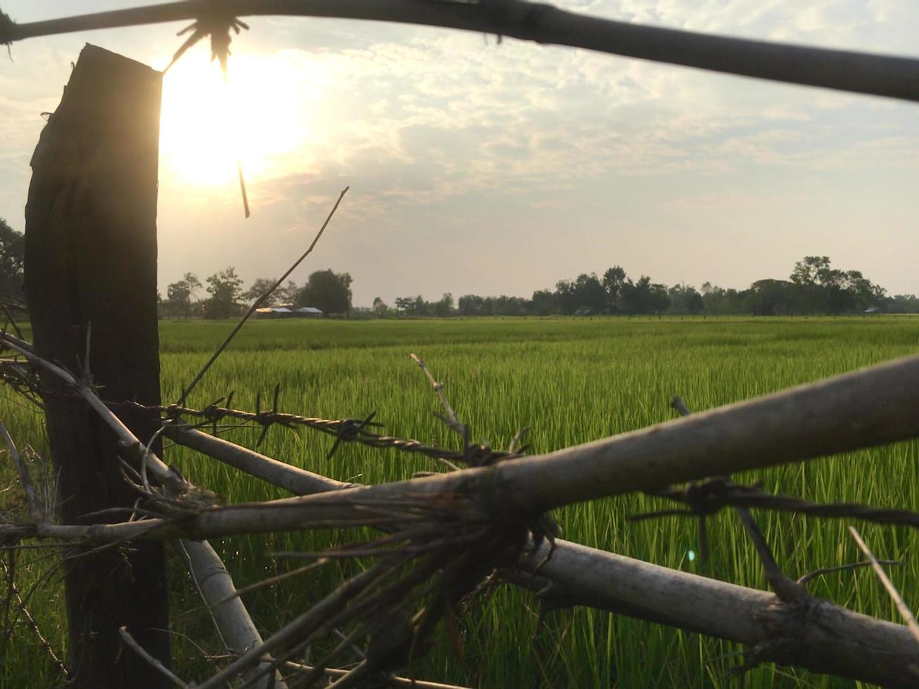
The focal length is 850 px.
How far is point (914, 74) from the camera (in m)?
0.313
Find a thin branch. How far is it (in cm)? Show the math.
Location: (258, 302)
Edges: (177, 403), (346, 186)
Span in pixels = sqrt((346 - 177)**2 + (403 - 186)**2) = 275 px
True span ~ 26.5 cm
Distance = focal length * true span / span in pixels = 850 * 26.5 / 275 = 81.9 cm
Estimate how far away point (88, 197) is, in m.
0.783
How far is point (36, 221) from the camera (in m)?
0.802
